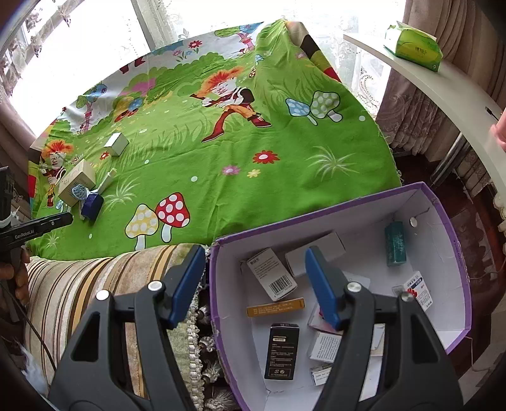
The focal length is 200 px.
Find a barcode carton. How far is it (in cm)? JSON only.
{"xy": [272, 273], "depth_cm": 24.7}
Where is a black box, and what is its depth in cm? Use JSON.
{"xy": [282, 350], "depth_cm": 19.1}
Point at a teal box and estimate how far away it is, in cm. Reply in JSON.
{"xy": [395, 243], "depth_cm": 24.4}
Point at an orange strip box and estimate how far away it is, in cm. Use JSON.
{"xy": [275, 306], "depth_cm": 23.0}
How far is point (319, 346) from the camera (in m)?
0.186
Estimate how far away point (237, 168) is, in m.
0.266
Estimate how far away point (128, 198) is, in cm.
27.4
